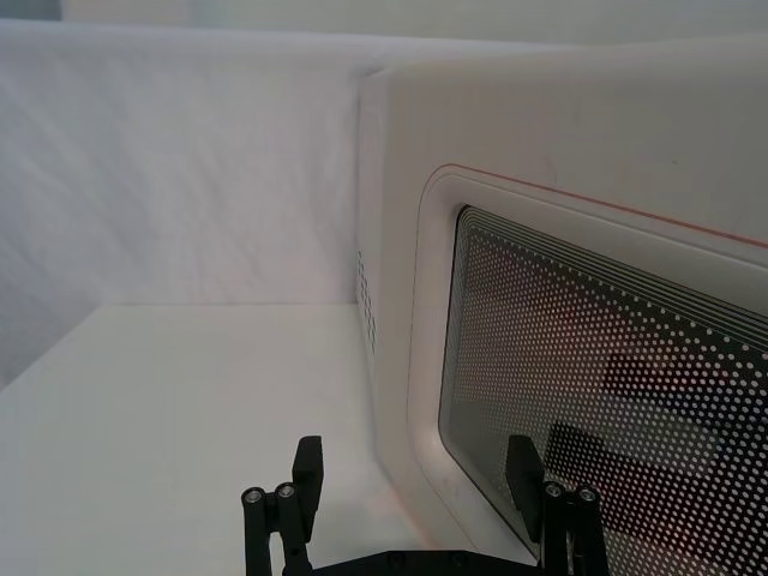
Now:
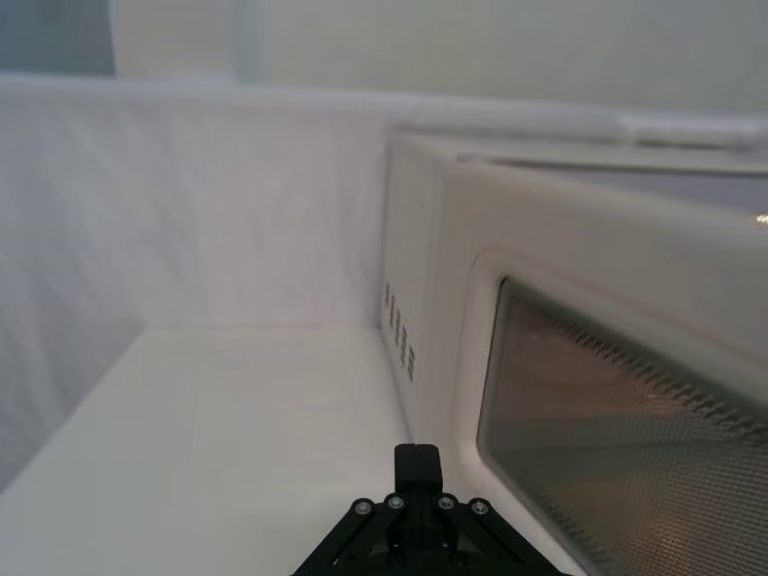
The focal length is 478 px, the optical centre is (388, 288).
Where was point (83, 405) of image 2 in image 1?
[3, 389]
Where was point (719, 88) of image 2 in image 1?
[740, 31]
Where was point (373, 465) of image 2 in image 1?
[329, 455]
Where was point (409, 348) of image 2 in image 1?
[372, 317]
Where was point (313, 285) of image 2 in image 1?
[282, 257]
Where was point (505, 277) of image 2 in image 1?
[465, 205]
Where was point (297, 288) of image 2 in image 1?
[263, 261]
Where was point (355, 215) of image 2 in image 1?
[325, 176]
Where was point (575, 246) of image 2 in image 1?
[545, 130]
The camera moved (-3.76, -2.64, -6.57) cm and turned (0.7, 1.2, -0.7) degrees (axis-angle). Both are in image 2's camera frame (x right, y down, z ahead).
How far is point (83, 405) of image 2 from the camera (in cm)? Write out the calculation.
Same point in image 1: (3, 389)
Lens distortion: small
Corrected for the turn = (3, 389) rotated by (-0.7, -1.2, 0.7) degrees = (-16, 392)
Disparity in x = -16 - 83 = -99 px
Pixels from centre = -16 - 388 = -404 px
Depth = (focal length * move right - pixels from centre * move ahead) / disparity = (478 * (-3.76) - (-404) * (-6.57)) / (-99) = (-1797.28 - 2654.28) / (-99) = -4451.56 / (-99) = 45.0 cm
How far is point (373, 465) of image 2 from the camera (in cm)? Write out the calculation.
Same point in image 1: (329, 455)
Lens distortion: small
Corrected for the turn = (329, 455) rotated by (-0.7, -1.2, 0.7) degrees = (316, 461)
Disparity in x = 316 - 373 = -57 px
Pixels from centre = 316 - 388 = -72 px
Depth = (focal length * move right - pixels from centre * move ahead) / disparity = (478 * (-3.76) - (-72) * (-6.57)) / (-57) = (-1797.28 - 473.04) / (-57) = -2270.32 / (-57) = 39.8 cm
